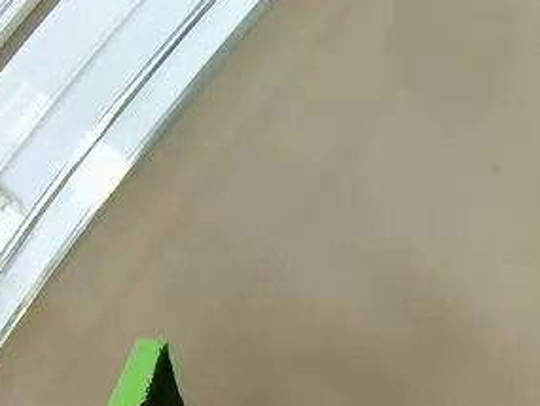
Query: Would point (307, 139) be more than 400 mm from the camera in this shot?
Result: No.
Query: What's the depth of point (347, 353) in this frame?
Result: Approx. 251 mm.
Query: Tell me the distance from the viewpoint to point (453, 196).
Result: Approx. 257 mm.
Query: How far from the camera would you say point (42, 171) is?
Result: Approx. 248 mm.
